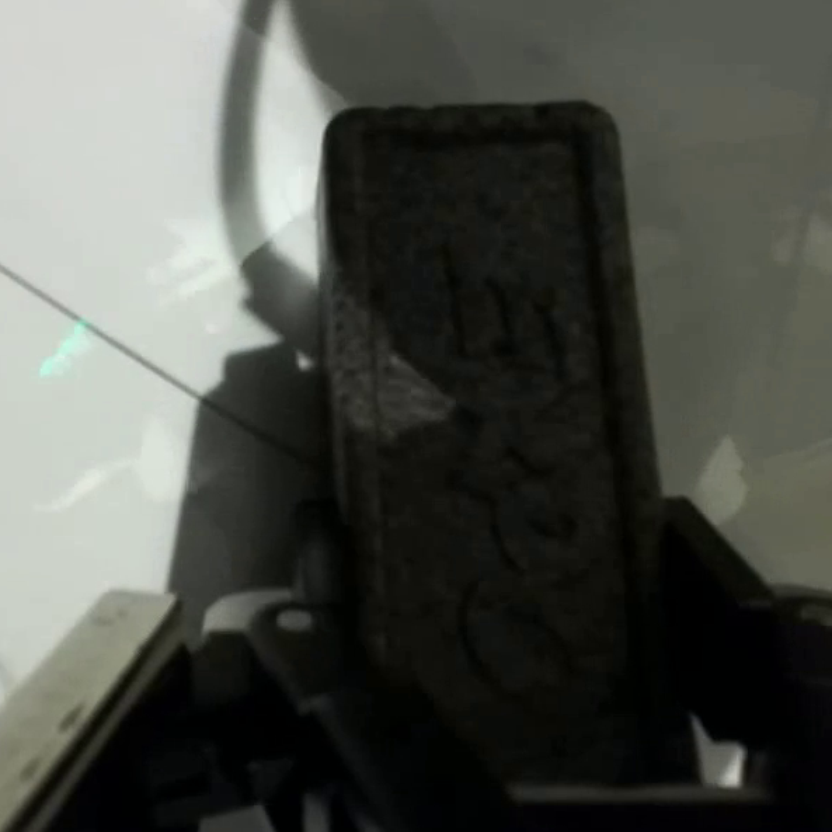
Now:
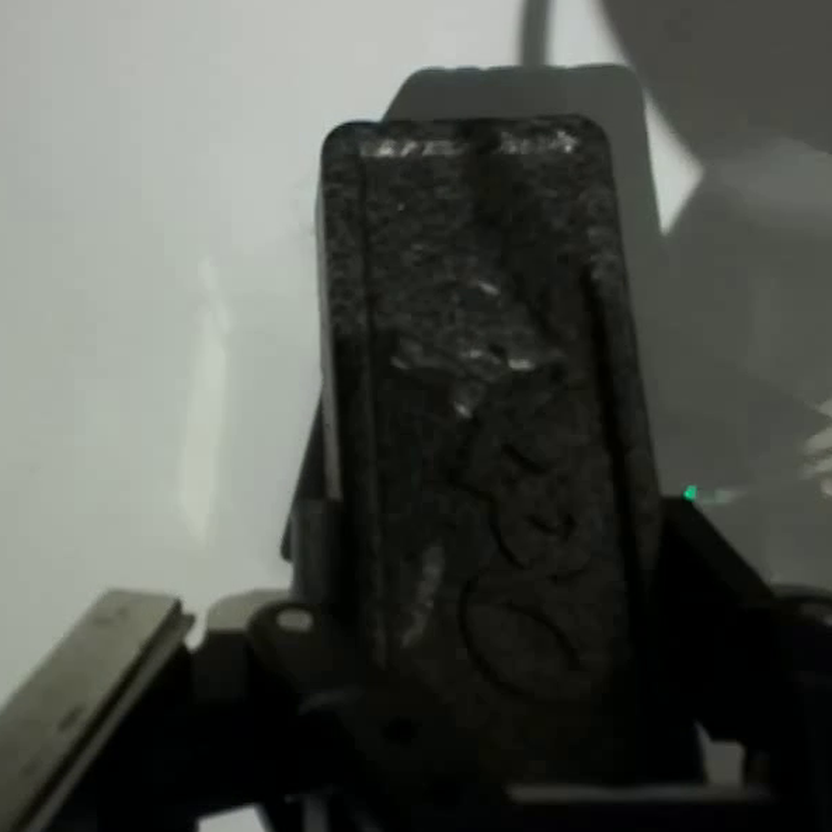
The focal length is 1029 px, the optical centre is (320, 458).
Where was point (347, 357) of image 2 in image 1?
moved
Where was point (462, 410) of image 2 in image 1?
moved
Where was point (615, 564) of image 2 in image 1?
moved
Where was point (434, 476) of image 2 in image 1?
moved
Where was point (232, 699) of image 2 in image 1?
on the gripper
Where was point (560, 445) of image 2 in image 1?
moved
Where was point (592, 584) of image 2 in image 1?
moved
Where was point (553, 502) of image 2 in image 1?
moved
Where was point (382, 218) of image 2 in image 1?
moved
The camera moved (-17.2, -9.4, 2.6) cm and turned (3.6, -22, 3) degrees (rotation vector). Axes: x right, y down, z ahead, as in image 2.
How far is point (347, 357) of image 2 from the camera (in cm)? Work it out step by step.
Same point in image 1: it moved, so can't triangulate
Depth by eye ≈ 15.5 cm
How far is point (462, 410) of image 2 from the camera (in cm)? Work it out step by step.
Same point in image 1: it moved, so can't triangulate
Depth by eye ≈ 15.4 cm
